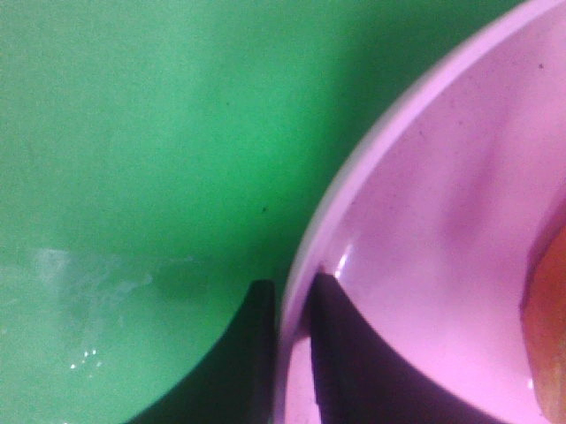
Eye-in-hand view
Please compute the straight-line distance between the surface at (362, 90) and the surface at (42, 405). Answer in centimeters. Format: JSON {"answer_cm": 12.8}
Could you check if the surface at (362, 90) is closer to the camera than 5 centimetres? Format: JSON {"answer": false}
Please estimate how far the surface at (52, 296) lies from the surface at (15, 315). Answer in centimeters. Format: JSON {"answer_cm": 1.2}
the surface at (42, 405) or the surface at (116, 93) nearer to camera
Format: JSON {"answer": "surface at (116, 93)"}
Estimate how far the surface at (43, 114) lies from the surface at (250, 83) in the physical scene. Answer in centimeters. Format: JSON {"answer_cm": 5.1}
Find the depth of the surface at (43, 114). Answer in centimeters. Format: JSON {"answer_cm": 10.9}
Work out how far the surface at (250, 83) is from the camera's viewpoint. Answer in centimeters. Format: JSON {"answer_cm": 11.2}
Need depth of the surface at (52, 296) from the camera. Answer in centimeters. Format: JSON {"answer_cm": 12.1}
